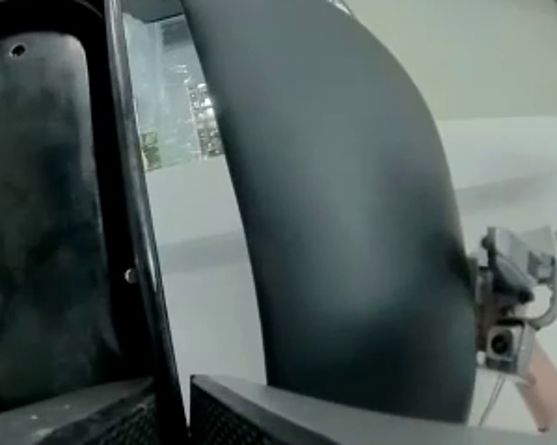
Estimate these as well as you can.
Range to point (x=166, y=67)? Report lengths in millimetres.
Around 774 millimetres
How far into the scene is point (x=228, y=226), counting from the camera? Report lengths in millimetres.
Around 306 millimetres
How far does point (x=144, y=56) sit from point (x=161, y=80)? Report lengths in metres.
Around 0.107 metres
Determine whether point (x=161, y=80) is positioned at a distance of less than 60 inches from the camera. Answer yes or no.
Yes
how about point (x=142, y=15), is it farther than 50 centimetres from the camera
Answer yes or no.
Yes
